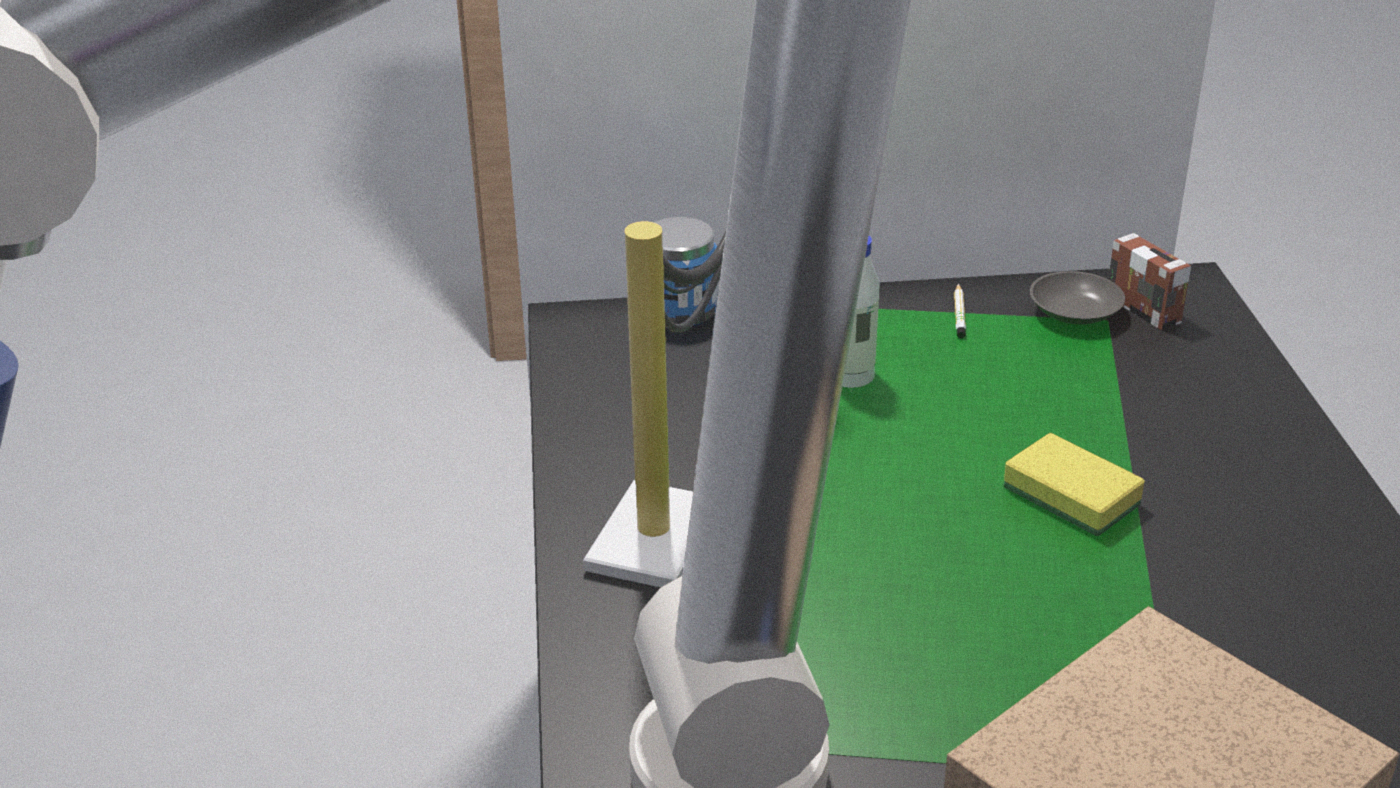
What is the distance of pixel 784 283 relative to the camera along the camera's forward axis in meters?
0.958

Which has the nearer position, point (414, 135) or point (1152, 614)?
point (1152, 614)

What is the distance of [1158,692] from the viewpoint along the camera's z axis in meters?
1.212

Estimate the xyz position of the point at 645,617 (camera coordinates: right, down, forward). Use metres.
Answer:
(-0.038, 0.157, 1.184)

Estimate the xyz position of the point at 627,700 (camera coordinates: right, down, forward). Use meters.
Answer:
(-0.055, 0.234, 1.284)

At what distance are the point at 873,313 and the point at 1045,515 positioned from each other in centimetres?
26.5

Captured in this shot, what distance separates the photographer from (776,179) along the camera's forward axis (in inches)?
36.55

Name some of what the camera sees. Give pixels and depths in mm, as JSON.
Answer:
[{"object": "pencil", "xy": [960, 313], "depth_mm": 1737}, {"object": "bowl", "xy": [1077, 297], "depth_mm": 1770}]

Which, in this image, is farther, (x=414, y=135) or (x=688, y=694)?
(x=414, y=135)

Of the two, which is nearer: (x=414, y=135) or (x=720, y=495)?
(x=720, y=495)

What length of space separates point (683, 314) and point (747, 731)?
0.680m

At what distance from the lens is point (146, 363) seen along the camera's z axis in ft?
9.546

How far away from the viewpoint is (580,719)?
1.268m

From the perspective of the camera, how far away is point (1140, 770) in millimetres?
1149

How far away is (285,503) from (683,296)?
3.581ft

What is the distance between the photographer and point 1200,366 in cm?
166.5

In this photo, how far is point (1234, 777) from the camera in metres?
1.143

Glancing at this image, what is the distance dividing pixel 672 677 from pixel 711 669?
0.034 meters
